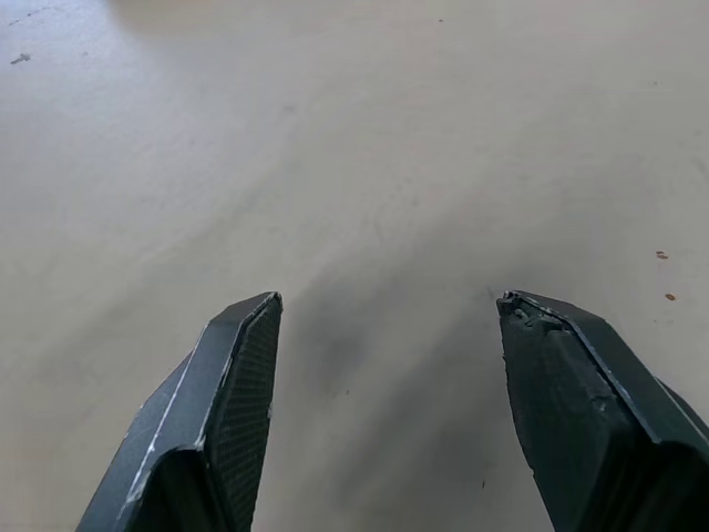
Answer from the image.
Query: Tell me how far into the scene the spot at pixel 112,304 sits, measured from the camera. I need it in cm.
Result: It's roughly 12.3 cm from the lens.
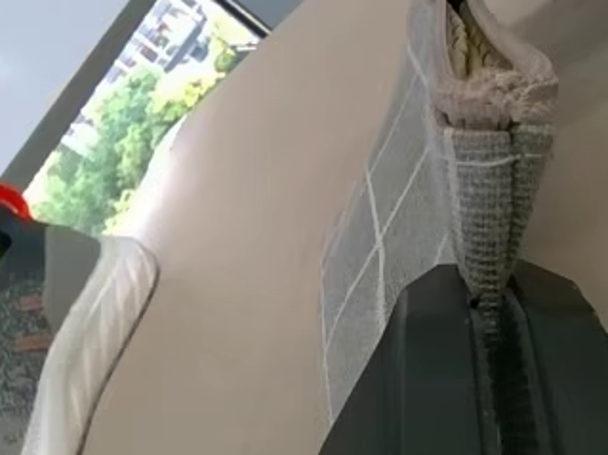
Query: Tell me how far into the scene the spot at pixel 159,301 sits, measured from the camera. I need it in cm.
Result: It's roughly 39.8 cm from the lens.
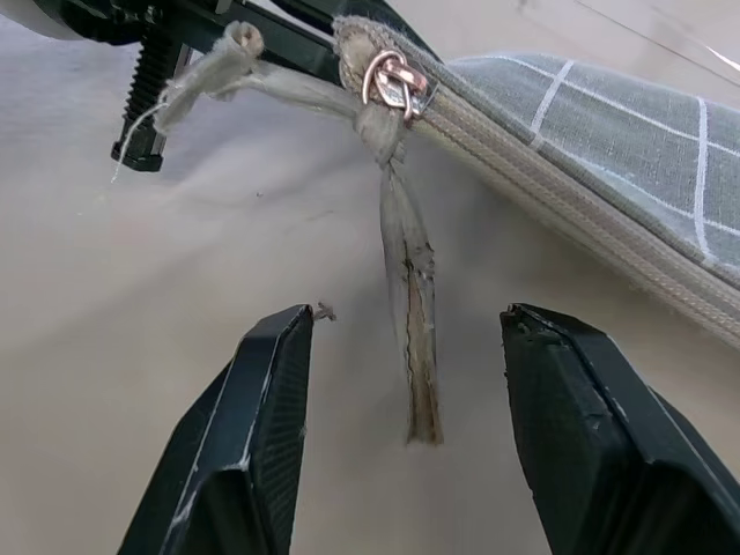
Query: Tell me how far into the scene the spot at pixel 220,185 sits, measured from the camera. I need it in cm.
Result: It's roughly 14.9 cm from the lens.
